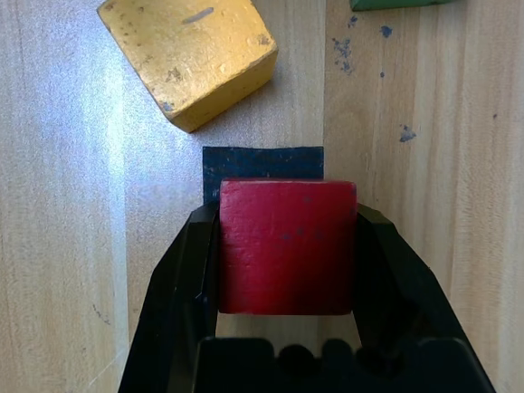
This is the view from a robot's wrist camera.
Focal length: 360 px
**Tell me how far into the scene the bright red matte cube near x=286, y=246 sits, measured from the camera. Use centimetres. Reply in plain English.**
The bright red matte cube near x=286, y=246 sits 11 centimetres from the camera.

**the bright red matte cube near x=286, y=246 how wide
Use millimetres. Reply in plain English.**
The true width of the bright red matte cube near x=286, y=246 is 41 millimetres.

